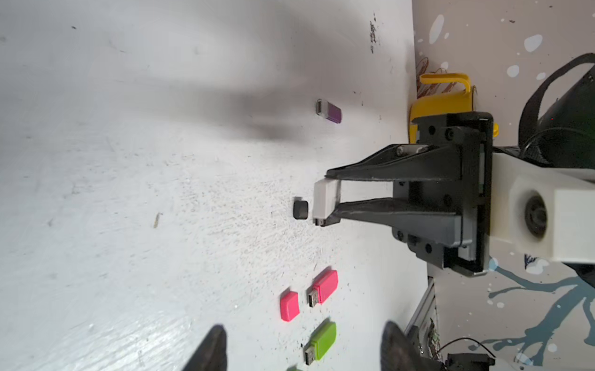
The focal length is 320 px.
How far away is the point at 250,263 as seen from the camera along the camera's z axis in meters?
0.255

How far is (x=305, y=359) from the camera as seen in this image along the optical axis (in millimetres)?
318

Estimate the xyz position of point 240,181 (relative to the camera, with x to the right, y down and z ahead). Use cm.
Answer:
(-4.3, -0.3, 24.4)

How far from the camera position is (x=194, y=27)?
0.206 meters

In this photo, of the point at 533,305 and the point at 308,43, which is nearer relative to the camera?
the point at 308,43

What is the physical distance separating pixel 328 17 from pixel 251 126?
19.6 centimetres

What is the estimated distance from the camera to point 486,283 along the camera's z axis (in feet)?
2.463

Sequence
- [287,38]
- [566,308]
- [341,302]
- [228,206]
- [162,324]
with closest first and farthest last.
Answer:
[162,324]
[228,206]
[287,38]
[341,302]
[566,308]

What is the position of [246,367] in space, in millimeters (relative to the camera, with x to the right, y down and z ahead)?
(-38, 128, 252)

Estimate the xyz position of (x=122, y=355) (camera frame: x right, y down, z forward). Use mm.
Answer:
(-91, 82, 174)

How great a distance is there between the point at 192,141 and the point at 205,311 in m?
0.106

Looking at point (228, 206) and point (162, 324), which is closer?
point (162, 324)

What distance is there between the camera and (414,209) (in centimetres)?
20.0

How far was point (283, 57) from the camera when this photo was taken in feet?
0.950

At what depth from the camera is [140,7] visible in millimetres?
175

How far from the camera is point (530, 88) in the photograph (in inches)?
25.43

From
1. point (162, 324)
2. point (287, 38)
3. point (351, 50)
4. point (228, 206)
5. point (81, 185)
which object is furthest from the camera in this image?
point (351, 50)

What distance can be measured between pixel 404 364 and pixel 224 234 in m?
0.170

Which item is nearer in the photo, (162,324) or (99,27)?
(99,27)

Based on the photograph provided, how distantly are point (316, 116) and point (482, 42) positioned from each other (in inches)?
22.85

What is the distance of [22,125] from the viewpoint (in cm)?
13.4

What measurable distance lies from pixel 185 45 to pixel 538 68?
2.411ft

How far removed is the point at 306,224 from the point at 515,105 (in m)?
0.608
